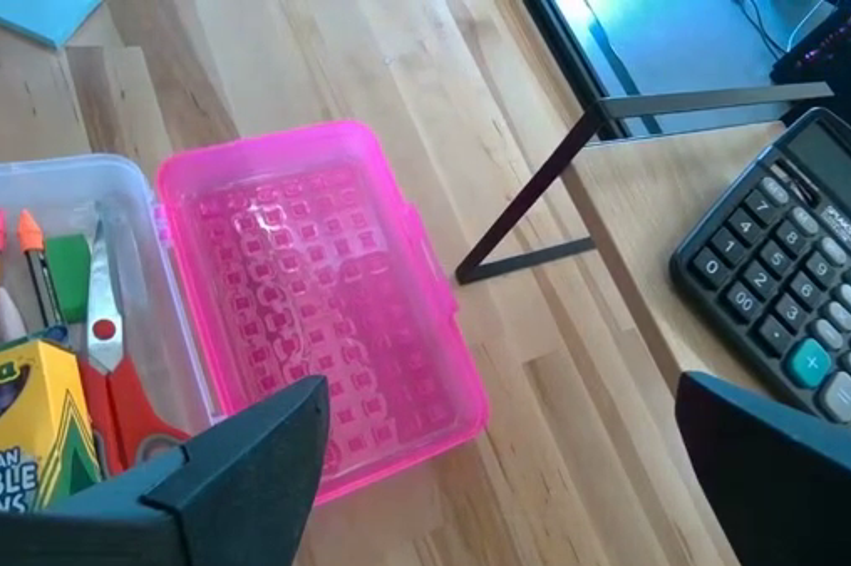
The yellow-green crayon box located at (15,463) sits 213 millimetres from the camera.
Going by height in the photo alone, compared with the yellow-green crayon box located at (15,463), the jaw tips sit higher.
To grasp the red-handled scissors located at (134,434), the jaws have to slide left.
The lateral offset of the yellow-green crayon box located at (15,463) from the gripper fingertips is 186 millimetres to the left.
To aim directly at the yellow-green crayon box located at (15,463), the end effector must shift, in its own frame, down.
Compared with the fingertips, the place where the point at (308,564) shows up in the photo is lower.
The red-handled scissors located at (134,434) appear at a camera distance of 272 millimetres.
